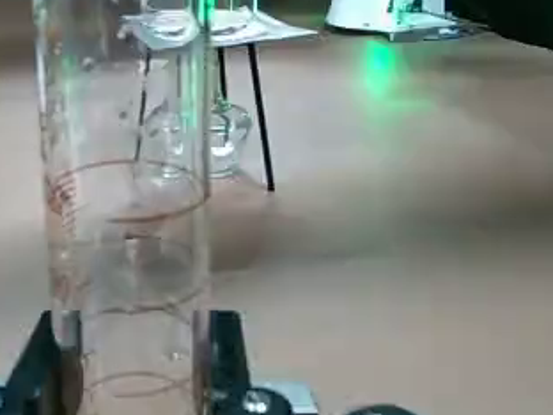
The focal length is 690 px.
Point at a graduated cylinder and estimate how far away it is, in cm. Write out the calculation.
Position in the image: (126, 130)
Opposite edges: (43, 178), (210, 178)
Size in pixels = 210 − 43 = 167 px
Physical size ≈ 2.8 cm
Depth = focal length × physical size ÷ size in pixels = 690 × 2.8 ÷ 167 = 11.6 cm
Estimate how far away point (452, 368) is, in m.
0.360
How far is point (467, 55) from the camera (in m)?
1.006
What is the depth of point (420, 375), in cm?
35.5
